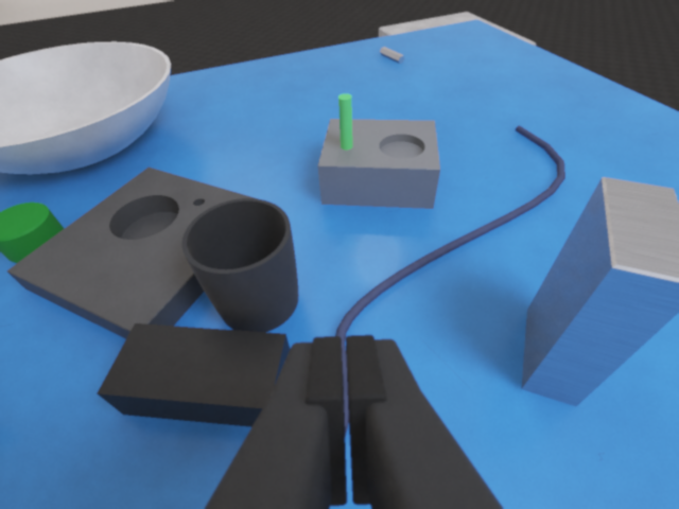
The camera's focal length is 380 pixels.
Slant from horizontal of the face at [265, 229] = 88°
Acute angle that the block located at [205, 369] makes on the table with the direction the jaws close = 7°
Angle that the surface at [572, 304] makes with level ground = 90°
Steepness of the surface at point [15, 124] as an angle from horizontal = 35°
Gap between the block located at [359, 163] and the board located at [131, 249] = 1.5 inches
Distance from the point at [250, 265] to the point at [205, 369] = 1.9 inches
